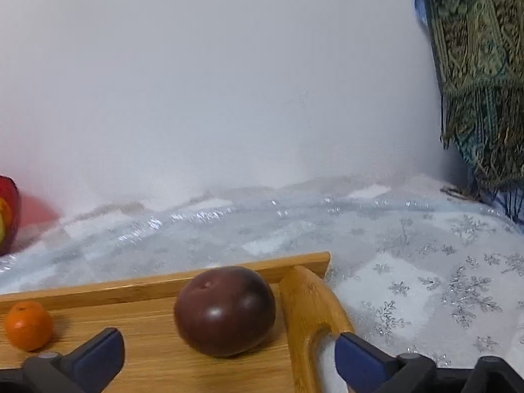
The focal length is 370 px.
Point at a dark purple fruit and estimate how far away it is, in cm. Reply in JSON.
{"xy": [225, 311], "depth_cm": 22.0}
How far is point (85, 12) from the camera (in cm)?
46.9
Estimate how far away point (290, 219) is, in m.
0.42
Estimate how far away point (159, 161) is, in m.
0.59
